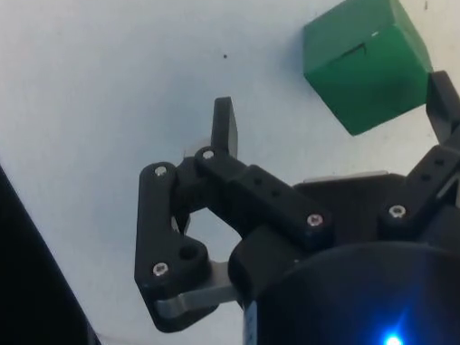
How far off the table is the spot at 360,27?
37 millimeters
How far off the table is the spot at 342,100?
50 millimeters
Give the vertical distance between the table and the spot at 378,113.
50 millimeters
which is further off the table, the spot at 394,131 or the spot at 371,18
the spot at 371,18
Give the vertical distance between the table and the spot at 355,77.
50 millimeters
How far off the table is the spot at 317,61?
44 millimeters
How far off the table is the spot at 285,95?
0 millimeters
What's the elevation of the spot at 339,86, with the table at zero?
50 millimeters
